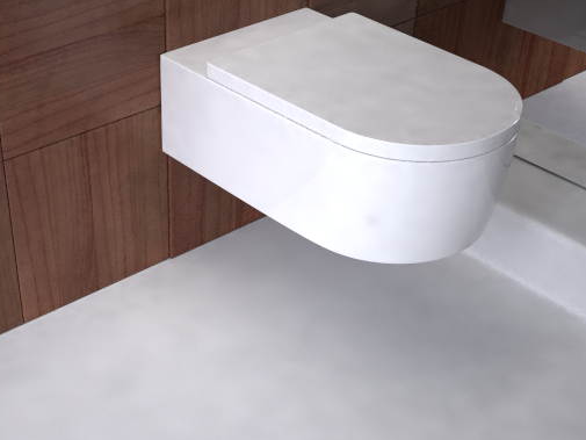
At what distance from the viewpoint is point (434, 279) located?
75.1 inches

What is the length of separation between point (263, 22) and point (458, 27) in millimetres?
428

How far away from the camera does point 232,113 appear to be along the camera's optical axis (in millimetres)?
1593

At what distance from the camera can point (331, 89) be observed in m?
1.54

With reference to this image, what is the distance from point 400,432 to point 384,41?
2.04 ft

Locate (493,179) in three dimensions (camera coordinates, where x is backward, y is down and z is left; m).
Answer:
(-1.49, -0.06, -0.28)

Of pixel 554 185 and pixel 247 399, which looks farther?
pixel 554 185

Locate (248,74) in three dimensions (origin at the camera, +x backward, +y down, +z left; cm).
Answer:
(-157, -22, 7)

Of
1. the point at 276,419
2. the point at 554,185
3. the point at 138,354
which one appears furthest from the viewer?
the point at 554,185

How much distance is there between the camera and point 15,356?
1652mm

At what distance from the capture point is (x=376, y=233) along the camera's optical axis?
1491 mm

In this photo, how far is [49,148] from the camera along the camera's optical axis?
161cm

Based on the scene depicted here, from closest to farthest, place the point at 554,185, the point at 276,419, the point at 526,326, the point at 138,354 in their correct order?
the point at 276,419, the point at 138,354, the point at 526,326, the point at 554,185

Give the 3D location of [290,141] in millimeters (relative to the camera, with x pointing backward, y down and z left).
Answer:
(-1516, -114, 5)

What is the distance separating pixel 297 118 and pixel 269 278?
1.52 feet

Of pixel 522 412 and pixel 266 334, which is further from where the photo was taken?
pixel 266 334

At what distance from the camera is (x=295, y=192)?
1.55 m

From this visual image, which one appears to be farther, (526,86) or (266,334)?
(526,86)

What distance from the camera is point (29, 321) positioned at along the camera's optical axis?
5.67 feet

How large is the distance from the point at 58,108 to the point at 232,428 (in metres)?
0.56

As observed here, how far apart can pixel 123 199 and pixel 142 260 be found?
5.8 inches

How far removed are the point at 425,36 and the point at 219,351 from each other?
31.5 inches

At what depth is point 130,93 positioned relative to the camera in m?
1.68
